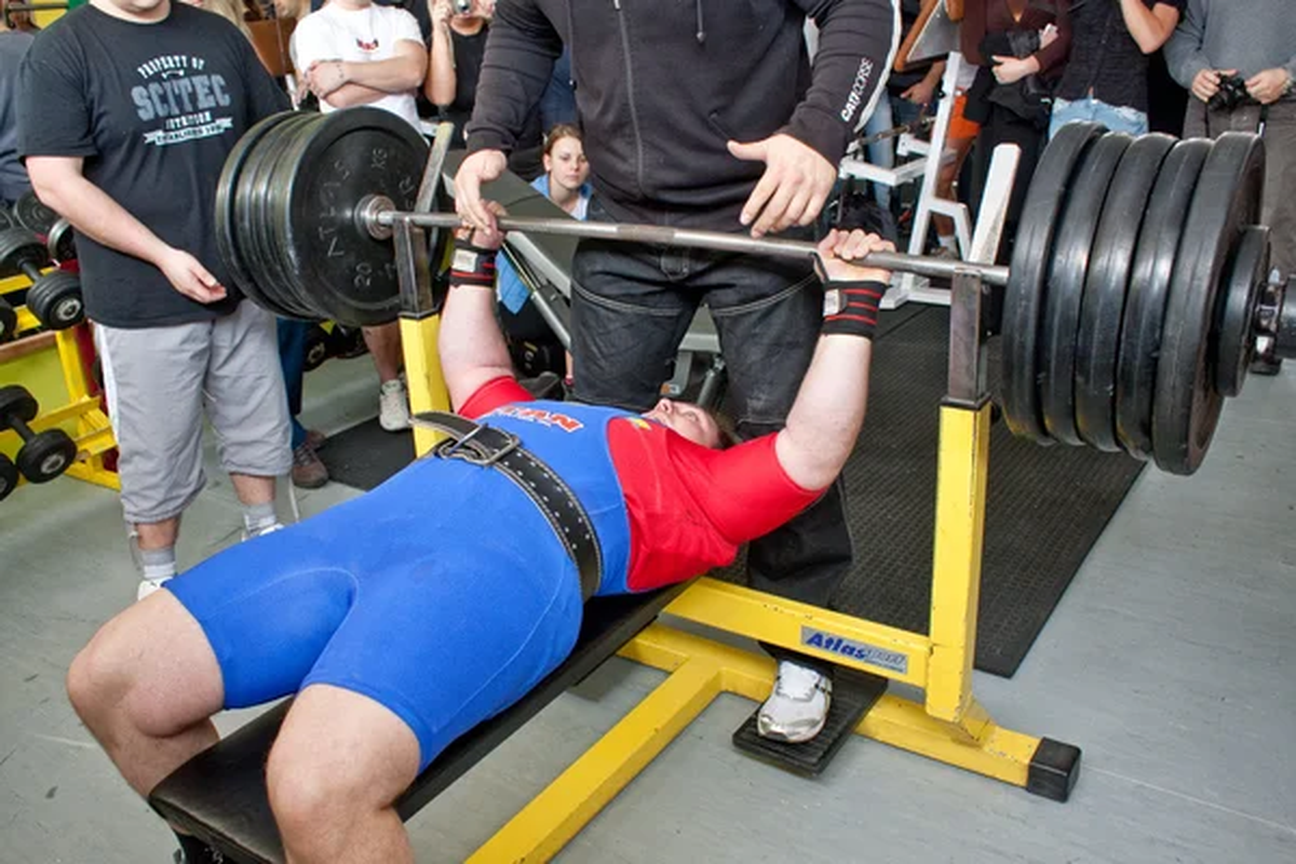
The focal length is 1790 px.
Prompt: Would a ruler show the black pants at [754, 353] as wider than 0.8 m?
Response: no

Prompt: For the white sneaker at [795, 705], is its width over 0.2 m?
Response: no

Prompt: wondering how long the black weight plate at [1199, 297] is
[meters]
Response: 0.48 m

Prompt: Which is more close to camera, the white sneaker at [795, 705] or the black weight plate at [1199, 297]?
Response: the black weight plate

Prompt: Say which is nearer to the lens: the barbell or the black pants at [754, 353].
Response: the barbell

